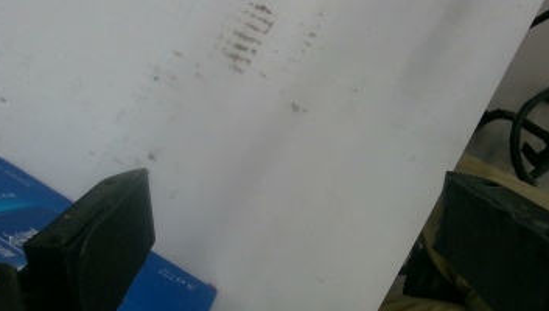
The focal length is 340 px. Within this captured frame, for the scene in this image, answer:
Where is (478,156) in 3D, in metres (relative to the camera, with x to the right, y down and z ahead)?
(0.592, 0.003, 1.003)

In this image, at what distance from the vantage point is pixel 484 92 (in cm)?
34.3

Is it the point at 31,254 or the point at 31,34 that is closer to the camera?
the point at 31,254

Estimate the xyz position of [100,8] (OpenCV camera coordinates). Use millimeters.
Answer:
(-172, -145, 327)

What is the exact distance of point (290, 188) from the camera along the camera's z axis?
1.057 ft

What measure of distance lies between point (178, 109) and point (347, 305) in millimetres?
246

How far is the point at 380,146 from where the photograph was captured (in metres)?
0.331

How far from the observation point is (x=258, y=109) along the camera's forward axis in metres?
0.328

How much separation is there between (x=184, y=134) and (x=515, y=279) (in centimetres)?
28.8

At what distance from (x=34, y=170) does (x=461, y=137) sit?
41.2 cm

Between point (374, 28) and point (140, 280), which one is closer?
point (140, 280)

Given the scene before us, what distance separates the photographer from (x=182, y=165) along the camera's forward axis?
0.318m

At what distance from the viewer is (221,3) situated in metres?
0.335

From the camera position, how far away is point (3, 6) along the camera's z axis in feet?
1.054

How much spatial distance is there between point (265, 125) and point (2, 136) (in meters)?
0.251

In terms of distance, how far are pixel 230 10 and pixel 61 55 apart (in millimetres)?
171

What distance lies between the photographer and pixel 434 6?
34.7 centimetres

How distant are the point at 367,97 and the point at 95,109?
26.4cm

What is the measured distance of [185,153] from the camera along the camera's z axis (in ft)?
1.046

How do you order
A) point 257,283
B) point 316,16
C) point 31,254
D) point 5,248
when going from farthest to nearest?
point 316,16, point 257,283, point 5,248, point 31,254

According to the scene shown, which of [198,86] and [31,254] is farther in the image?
[198,86]

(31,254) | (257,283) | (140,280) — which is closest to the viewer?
(31,254)

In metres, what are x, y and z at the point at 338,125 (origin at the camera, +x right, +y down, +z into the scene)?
(0.061, -0.029, 0.331)
